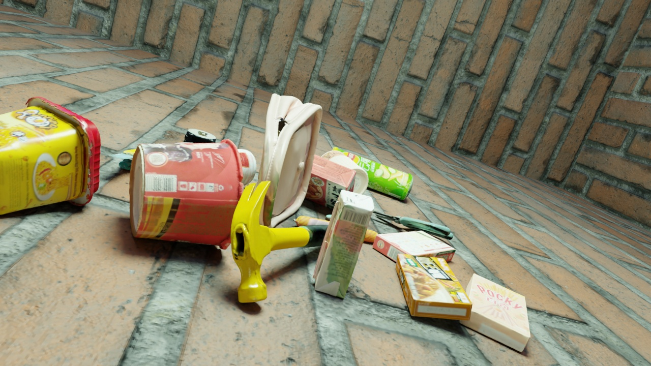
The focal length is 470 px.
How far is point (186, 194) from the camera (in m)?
0.508
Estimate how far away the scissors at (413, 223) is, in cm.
93.7
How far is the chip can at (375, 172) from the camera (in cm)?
118.8
